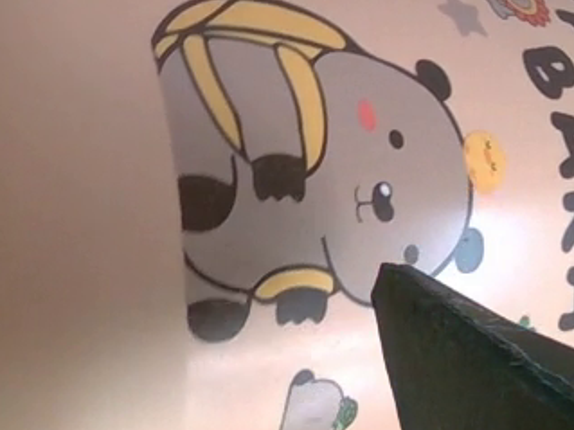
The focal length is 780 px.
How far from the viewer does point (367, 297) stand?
0.592 ft

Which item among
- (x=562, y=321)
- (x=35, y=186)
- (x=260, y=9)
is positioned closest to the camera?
(x=35, y=186)

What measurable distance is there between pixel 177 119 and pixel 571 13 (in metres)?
0.137

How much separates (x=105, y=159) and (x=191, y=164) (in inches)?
0.73

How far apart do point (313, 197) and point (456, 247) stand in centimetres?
4.2

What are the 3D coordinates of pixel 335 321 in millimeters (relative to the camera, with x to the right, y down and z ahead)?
(10, 23, 176)

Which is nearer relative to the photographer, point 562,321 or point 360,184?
point 360,184

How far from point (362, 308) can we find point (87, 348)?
0.064m

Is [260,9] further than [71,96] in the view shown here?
Yes

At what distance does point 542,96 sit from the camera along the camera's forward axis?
0.218m

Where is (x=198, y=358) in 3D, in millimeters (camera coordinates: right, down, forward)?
(-19, 29, 159)

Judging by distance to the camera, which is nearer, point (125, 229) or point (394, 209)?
point (125, 229)

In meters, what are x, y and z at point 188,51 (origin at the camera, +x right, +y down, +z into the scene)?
(-0.021, -0.035, 0.162)

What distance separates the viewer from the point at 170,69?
0.520ft

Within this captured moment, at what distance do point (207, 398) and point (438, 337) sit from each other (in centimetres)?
5.8

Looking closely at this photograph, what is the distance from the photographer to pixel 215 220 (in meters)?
0.160

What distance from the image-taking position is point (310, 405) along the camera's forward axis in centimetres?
17.6

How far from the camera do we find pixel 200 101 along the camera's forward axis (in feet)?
0.527

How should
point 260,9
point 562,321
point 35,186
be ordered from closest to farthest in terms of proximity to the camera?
point 35,186
point 260,9
point 562,321

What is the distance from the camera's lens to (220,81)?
0.164 metres

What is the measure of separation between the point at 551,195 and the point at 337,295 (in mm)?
71

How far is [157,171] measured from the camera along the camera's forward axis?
6.06 inches

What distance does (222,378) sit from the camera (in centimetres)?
16.2
